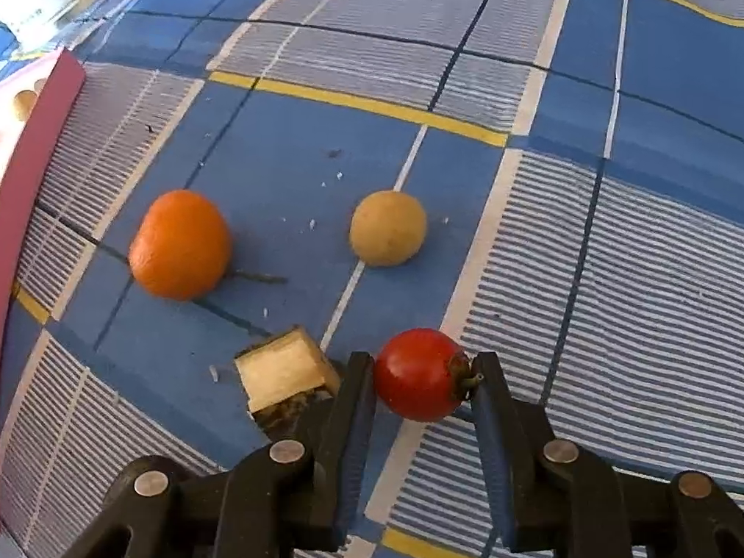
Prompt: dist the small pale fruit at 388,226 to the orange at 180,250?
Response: 7.3 centimeters

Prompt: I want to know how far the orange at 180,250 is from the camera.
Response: 14.0 centimeters

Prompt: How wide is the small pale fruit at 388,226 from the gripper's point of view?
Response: 2.6 centimeters

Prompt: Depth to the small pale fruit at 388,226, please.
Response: 15.0 centimeters

